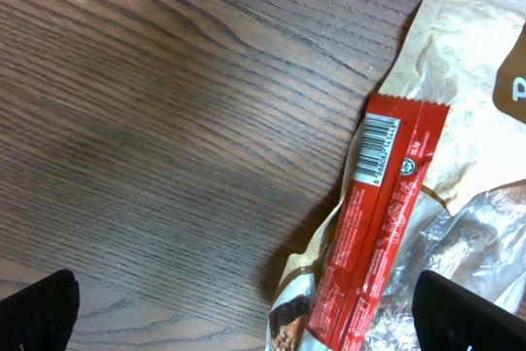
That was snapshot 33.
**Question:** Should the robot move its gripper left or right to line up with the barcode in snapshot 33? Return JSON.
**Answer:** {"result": "right"}

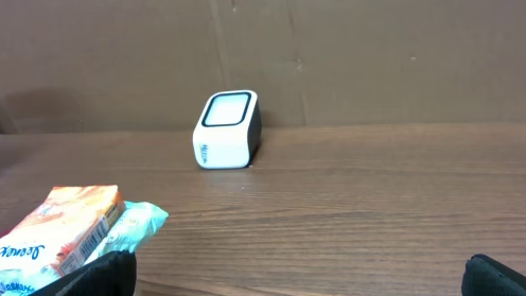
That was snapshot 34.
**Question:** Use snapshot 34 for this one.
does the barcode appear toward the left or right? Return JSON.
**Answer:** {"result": "left"}

